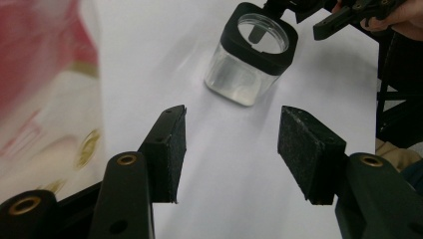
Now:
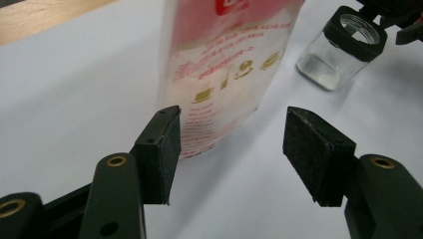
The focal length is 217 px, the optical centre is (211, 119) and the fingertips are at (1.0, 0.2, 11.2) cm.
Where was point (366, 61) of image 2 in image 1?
[276, 75]
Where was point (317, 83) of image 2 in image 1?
[232, 100]
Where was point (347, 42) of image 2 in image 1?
[250, 56]
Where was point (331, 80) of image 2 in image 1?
[249, 92]
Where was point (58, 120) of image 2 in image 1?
out of view
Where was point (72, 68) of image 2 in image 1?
out of view
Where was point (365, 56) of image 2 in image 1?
[273, 70]
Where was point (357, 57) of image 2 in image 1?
[266, 71]
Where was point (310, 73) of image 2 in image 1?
[222, 88]
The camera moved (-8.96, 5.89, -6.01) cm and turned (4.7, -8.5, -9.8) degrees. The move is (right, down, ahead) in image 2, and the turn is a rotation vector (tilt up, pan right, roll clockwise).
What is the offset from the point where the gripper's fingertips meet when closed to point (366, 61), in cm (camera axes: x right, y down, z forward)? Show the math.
Same point in image 1: (276, 75)
Lens distortion: small
Without the rotation = (276, 75) rotated by (-4.7, 8.5, 9.8) degrees = (317, 106)
Shift in x = 317 - 366 = -49 px
Pixels from centre = 317 - 211 = 106 px
Depth = (focal length * move right - pixels from centre * move ahead) / shift = (217 * (-8.96) - 106 * (-6.01)) / (-49) = (-1944.32 - (-637.06)) / (-49) = -1307.26 / (-49) = 26.7 cm
Right of the camera ~ 19.2 cm
Down from the camera ~ -7.3 cm
Offset = (right, down, depth) - fingertips = (19.2, -7.3, 26.7) - (1.0, 0.2, 11.2) = (18.2, -7.5, 15.5) cm
Would closing now pinch that exact spot? no
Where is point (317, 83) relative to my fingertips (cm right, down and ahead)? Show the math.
Same point in image 1: (232, 100)
Lens distortion: small
Without the rotation = (232, 100) rotated by (-4.7, 8.5, 9.8) degrees = (266, 124)
Shift in x = 266 - 317 = -51 px
Pixels from centre = 266 - 211 = 55 px
Depth = (focal length * move right - pixels from centre * move ahead) / shift = (217 * (-8.96) - 55 * (-6.01)) / (-51) = (-1944.32 - (-330.55)) / (-51) = -1613.77 / (-51) = 31.6 cm
Right of the camera ~ 15.6 cm
Down from the camera ~ -5.4 cm
Offset = (right, down, depth) - fingertips = (15.6, -5.4, 31.6) - (1.0, 0.2, 11.2) = (14.6, -5.6, 20.4) cm
Would closing now pinch that exact spot? no
